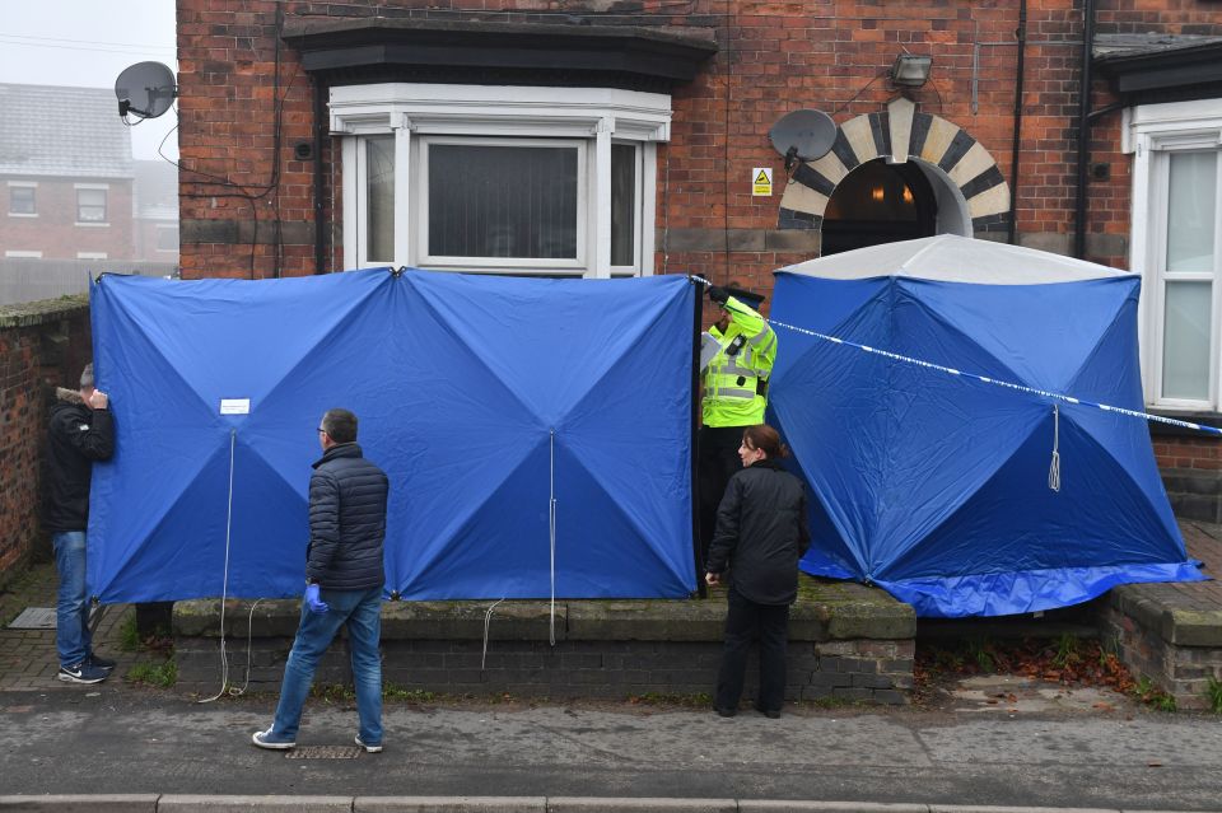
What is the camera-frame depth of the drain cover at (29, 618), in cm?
937.5
